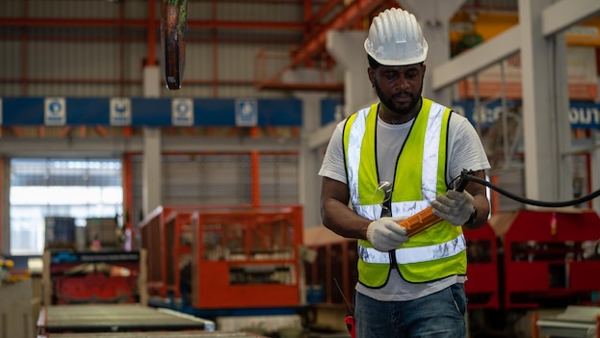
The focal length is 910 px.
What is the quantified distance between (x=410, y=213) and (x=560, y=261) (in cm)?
865

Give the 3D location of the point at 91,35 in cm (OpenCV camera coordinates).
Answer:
(-676, -435, 2969)

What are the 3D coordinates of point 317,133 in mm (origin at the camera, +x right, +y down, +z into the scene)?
(455, -936, 24000)

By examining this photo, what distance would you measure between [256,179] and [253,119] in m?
3.33

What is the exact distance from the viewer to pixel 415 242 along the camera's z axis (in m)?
3.02

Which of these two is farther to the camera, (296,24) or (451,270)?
(296,24)

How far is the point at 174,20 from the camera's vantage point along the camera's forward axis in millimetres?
3669

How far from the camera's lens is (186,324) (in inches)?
243

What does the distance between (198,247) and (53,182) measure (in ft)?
57.9

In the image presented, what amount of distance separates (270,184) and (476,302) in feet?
66.6

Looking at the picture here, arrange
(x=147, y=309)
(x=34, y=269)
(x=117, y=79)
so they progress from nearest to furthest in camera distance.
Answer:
(x=147, y=309), (x=34, y=269), (x=117, y=79)

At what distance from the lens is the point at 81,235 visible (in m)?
15.1

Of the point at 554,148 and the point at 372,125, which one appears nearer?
the point at 372,125

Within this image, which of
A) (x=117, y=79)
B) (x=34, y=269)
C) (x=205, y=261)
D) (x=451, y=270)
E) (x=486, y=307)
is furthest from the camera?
(x=117, y=79)

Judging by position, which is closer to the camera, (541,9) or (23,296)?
(23,296)

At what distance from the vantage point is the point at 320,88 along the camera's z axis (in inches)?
944

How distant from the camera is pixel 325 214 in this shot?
128 inches

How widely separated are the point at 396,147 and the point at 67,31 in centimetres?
2783

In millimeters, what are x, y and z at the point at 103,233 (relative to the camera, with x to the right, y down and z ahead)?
(-3333, 1095, 15501)

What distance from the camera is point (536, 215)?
1112 centimetres

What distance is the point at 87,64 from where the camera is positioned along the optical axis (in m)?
29.6

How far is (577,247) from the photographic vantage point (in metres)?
11.2

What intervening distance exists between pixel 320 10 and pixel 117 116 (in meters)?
8.67
